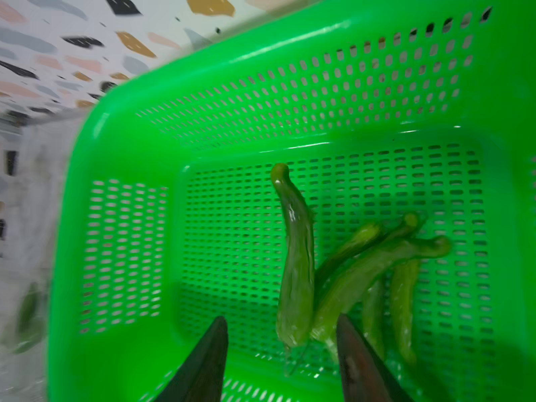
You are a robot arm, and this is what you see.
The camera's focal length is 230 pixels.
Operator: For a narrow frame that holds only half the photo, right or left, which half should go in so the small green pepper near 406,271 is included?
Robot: right
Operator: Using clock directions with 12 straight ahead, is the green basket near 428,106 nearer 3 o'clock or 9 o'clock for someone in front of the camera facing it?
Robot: 9 o'clock
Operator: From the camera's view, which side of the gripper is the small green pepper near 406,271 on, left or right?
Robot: right
